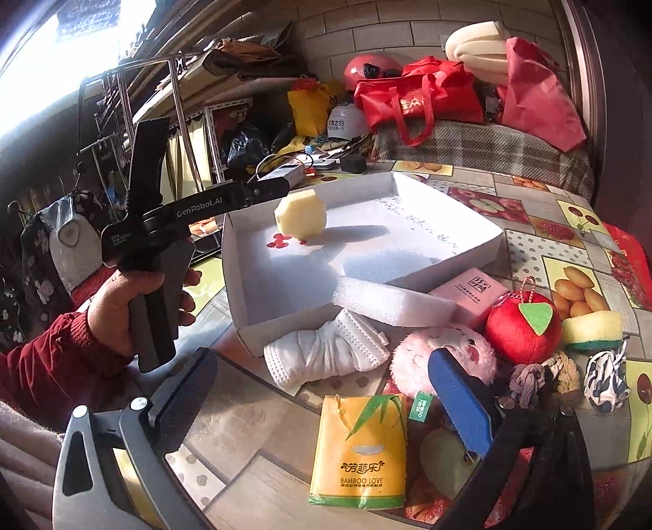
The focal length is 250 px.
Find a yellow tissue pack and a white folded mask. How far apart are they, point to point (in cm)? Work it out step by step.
Yellow tissue pack: at (361, 449), depth: about 11.2 cm
White folded mask: at (326, 355), depth: about 16.6 cm
Gap across the image: about 4.4 cm
Depth gap = 16.6 - 11.2 = 5.4 cm
Straight-line distance = sqrt(gap across the image^2 + depth gap^2) = sqrt(4.4^2 + 5.4^2) = 7.0 cm
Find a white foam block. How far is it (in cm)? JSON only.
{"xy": [391, 300], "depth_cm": 14.3}
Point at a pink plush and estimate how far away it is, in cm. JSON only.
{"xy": [418, 361], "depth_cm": 13.7}
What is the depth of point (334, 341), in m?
0.17
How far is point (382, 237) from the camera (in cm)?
31.5
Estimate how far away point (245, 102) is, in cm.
101.8
